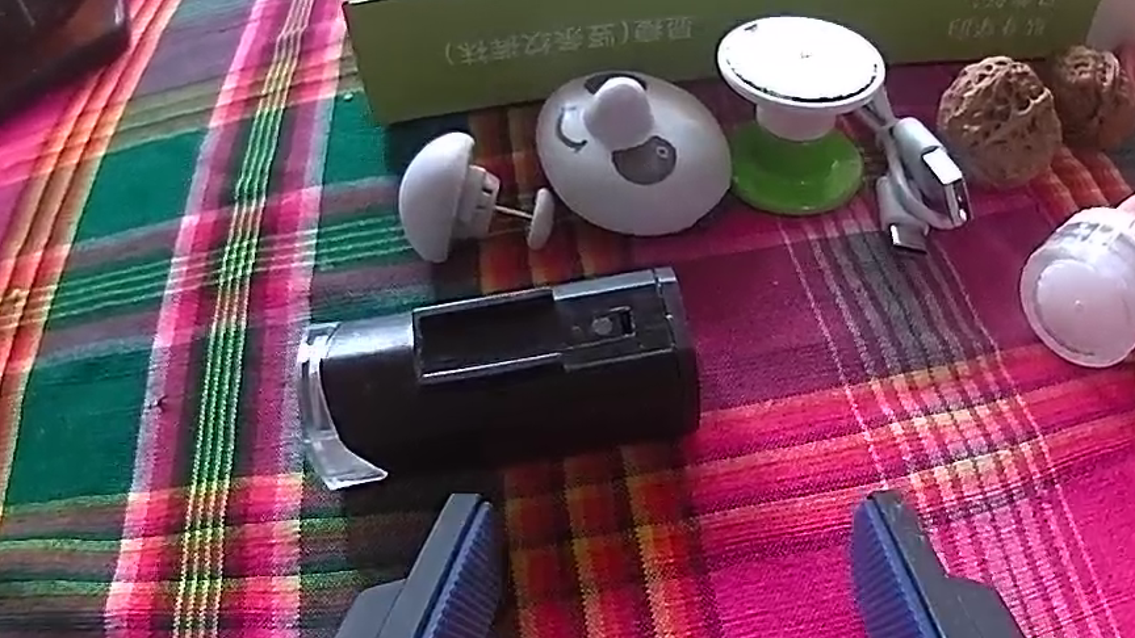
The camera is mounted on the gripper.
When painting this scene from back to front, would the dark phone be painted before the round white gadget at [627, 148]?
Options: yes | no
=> yes
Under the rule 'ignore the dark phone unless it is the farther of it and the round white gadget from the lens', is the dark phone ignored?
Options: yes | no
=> no
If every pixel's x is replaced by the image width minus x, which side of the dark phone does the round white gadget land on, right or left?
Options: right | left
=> left
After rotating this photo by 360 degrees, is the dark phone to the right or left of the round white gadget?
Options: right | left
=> left
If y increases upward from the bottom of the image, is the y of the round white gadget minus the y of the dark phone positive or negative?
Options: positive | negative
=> negative
